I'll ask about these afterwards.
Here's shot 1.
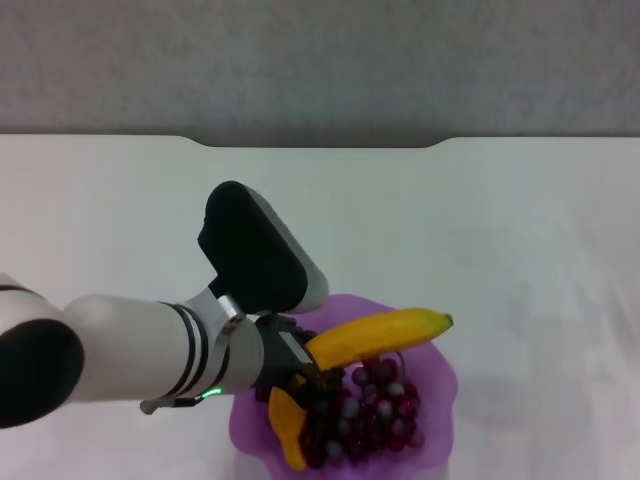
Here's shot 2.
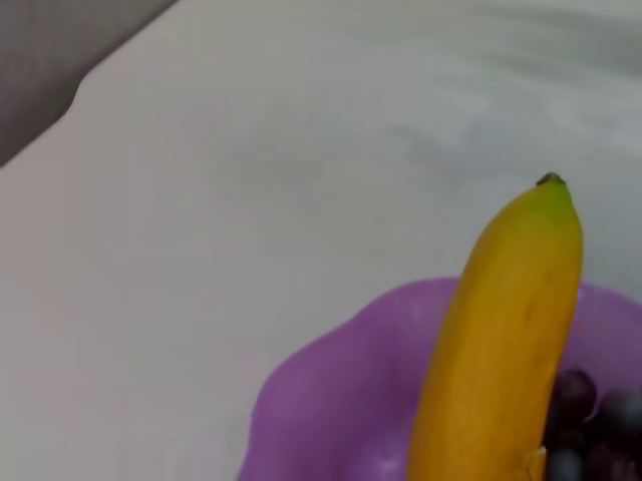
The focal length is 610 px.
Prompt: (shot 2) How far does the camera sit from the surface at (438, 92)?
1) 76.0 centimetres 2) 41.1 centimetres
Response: 2)

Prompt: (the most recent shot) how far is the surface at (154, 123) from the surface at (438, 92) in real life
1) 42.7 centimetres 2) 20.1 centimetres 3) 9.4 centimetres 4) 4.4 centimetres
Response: 2)

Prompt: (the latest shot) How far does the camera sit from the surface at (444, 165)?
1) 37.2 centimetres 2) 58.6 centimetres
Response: 1)

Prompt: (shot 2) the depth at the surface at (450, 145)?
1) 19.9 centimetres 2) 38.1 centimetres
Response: 2)

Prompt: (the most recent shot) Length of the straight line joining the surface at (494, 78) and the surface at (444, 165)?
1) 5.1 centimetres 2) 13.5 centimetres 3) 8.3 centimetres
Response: 3)

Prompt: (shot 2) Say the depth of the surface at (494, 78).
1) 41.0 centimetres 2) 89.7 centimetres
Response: 1)

